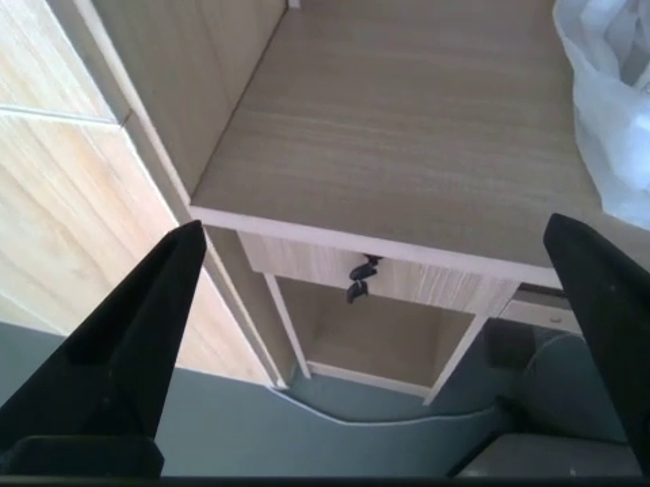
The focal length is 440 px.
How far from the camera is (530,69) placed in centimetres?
47.6

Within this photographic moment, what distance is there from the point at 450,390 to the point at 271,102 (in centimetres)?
74.5

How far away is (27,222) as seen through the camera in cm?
46.4

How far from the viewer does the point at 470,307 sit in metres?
0.466

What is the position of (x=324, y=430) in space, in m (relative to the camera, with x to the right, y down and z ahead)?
(-0.001, 0.392, 0.917)

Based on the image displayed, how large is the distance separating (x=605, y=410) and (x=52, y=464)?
1097mm

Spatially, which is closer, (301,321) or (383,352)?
(301,321)

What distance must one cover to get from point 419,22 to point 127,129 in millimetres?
374

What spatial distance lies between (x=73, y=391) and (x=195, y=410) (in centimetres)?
96.8

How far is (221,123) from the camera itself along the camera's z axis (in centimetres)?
43.5

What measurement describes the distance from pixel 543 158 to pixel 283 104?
0.847ft

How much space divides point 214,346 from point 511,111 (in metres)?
0.547

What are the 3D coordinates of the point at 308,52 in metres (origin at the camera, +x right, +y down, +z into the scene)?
(-0.019, -0.216, 0.505)

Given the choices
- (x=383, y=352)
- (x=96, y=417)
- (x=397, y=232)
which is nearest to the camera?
(x=96, y=417)

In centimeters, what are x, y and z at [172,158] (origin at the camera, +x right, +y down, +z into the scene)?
(-12.2, -6.8, 35.9)

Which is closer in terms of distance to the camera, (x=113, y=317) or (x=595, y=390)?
(x=113, y=317)

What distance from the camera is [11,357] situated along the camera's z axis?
1040 mm

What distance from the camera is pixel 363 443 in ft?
2.958

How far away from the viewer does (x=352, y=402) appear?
37.22 inches

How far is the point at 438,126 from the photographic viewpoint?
0.434 metres

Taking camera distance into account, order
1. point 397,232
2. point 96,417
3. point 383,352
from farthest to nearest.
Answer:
point 383,352
point 397,232
point 96,417

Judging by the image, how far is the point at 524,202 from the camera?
0.381 m

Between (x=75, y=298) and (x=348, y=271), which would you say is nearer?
(x=348, y=271)
